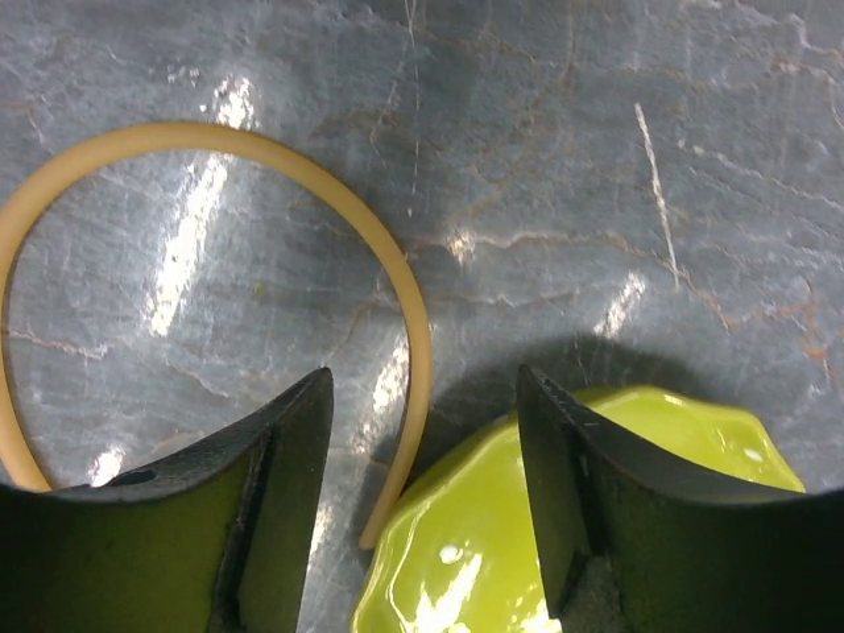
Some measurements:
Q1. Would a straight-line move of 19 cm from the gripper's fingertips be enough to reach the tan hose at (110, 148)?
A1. yes

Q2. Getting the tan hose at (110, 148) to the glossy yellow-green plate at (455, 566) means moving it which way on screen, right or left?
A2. right

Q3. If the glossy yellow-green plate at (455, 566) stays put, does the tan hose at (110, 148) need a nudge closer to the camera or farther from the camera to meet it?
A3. farther

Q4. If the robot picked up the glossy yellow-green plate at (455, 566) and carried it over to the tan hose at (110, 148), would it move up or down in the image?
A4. up

